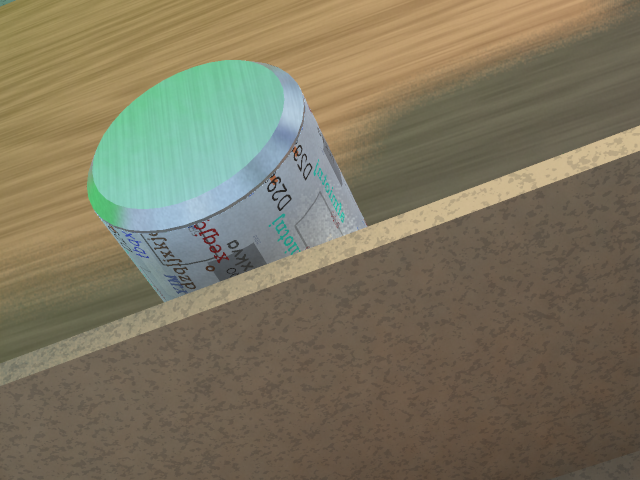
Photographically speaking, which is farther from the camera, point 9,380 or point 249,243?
point 249,243

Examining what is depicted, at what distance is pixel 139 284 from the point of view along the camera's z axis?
1.395 ft

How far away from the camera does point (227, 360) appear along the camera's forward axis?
23.7 cm

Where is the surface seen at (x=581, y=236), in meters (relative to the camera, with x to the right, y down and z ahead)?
(0.059, -0.001, 0.225)

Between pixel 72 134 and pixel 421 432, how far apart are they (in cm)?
32.0

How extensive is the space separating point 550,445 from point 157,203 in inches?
5.14

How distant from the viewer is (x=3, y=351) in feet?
1.406

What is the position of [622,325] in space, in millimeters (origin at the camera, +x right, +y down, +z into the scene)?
(76, 22, 249)

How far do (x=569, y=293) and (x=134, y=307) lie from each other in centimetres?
22.7

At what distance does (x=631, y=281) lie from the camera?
238mm

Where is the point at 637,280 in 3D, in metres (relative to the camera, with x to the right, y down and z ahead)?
(0.076, 0.010, 0.238)

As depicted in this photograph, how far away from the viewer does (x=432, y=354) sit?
9.71 inches

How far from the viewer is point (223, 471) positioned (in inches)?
10.59

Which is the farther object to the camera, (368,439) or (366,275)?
(368,439)

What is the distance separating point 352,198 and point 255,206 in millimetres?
50

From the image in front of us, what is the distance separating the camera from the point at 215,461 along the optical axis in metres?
0.265

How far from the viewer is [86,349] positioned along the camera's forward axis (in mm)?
230

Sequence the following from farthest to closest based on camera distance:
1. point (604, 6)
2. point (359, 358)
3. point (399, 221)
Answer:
point (604, 6)
point (359, 358)
point (399, 221)

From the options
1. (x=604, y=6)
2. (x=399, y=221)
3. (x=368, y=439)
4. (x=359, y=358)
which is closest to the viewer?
(x=399, y=221)

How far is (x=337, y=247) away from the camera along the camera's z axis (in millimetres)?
222

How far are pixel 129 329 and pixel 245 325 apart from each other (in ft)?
0.088

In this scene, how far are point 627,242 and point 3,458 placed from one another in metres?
0.163

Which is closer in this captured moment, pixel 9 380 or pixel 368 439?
pixel 9 380
